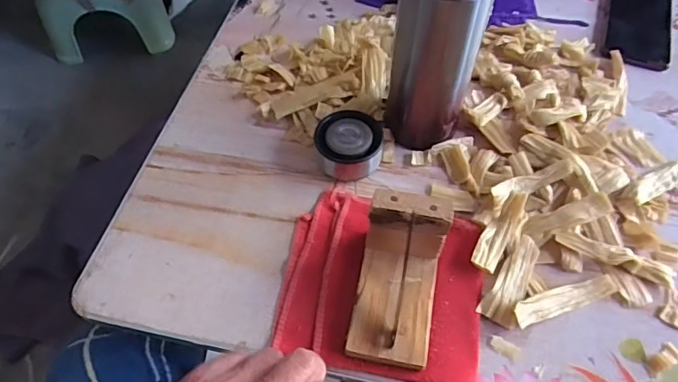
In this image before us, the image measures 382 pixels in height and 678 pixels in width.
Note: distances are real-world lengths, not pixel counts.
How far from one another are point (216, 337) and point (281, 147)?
0.20m

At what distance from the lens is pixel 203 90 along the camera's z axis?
0.56 meters

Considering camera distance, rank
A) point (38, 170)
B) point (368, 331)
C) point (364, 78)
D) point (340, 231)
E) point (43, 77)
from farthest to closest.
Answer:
point (43, 77)
point (38, 170)
point (364, 78)
point (340, 231)
point (368, 331)

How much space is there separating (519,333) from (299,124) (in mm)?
290

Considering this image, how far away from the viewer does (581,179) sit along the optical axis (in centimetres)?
45.5

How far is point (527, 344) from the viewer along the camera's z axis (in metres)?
0.39

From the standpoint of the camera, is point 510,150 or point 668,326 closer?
point 668,326

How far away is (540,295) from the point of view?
40.2 centimetres

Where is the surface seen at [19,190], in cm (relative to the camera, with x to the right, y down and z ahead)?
(-70.0, -0.1, 107.7)

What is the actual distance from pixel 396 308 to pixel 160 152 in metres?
0.29

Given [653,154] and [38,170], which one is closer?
[653,154]

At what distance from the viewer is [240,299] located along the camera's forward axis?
41.4 cm

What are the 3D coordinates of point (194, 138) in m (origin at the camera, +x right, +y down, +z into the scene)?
(-0.152, -0.056, 0.516)

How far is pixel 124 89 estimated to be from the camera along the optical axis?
127.0cm

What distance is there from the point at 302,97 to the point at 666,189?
1.217ft

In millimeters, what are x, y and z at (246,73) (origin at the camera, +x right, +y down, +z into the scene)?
(-107, -135, 567)

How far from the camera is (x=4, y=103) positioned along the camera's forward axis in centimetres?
127.3

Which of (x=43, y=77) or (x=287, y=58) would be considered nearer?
(x=287, y=58)

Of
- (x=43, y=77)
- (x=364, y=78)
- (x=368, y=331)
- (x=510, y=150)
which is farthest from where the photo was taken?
(x=43, y=77)

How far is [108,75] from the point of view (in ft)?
4.37

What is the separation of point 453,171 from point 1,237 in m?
0.98

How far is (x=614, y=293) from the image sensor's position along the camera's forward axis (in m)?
0.41

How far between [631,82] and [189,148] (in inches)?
19.56
